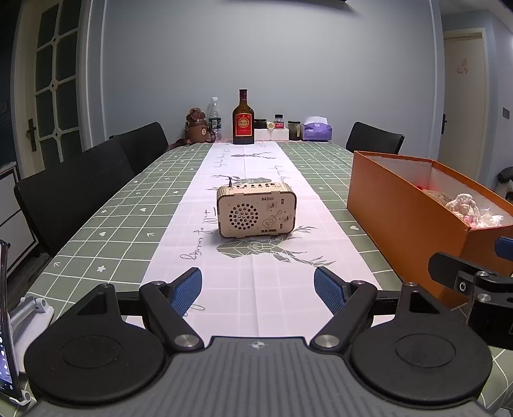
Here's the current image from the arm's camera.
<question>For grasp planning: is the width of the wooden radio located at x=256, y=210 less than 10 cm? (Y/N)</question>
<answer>Y</answer>
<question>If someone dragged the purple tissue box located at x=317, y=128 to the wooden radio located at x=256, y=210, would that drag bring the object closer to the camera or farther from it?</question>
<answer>Closer</answer>
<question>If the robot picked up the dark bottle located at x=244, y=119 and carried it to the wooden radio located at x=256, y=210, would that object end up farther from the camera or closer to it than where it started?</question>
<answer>Closer</answer>
